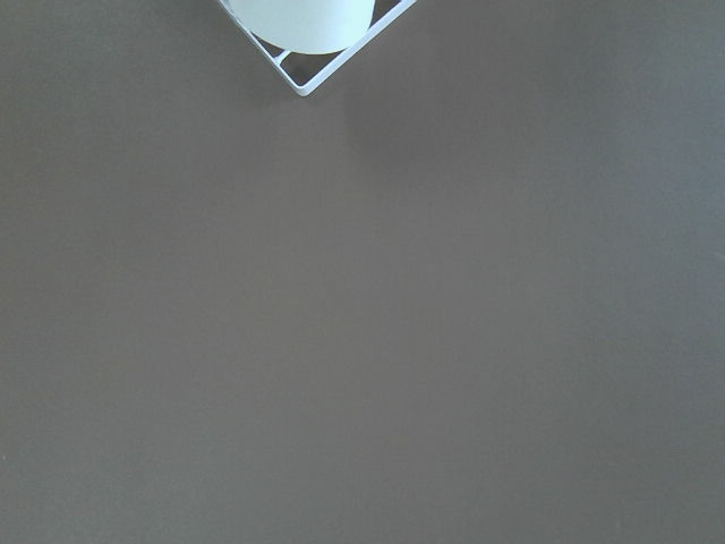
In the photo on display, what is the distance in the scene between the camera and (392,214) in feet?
1.164

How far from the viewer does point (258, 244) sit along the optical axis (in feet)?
1.169

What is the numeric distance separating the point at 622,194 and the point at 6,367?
43.3 cm

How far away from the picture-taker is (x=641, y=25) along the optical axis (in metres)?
0.353

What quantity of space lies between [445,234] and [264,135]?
0.458 ft

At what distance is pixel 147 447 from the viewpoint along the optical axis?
0.356 meters

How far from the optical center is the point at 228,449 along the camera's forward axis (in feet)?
1.163

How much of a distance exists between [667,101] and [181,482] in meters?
0.415

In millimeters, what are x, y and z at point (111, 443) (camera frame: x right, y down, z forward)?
(-170, 114, 356)

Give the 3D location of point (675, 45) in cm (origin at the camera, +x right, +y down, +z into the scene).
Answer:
(21.0, -15.4, 35.3)

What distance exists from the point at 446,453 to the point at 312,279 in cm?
14.7

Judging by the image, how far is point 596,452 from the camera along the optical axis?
0.350m

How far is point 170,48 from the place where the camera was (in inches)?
14.14

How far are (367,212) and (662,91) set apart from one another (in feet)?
0.701

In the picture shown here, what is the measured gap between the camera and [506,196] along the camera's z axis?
35.4cm

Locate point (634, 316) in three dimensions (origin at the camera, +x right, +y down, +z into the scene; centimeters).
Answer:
(18.1, 2.8, 35.1)

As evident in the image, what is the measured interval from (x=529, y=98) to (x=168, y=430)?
1.084 ft

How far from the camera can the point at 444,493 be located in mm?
351
